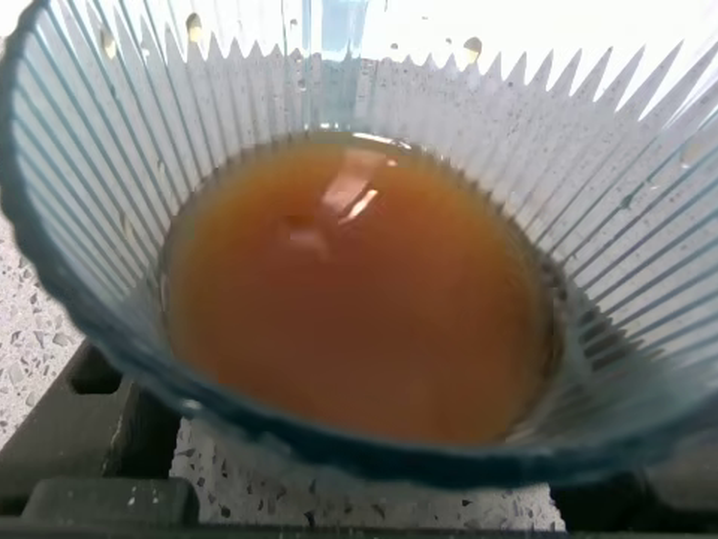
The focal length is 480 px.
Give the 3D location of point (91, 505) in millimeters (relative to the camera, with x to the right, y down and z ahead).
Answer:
(-33, 29, 56)

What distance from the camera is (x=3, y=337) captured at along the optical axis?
135 mm

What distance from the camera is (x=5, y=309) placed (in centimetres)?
14.0

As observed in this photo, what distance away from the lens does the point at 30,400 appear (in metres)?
0.127

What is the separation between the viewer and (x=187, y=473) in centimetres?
12.3

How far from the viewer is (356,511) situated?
12.2 cm

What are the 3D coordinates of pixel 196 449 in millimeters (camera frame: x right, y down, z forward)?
(-44, 49, 127)

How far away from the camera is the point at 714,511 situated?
69 millimetres

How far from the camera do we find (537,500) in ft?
0.433

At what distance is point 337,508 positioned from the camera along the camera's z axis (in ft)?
0.402

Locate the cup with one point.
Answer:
(105,223)

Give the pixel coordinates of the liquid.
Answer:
(352,292)
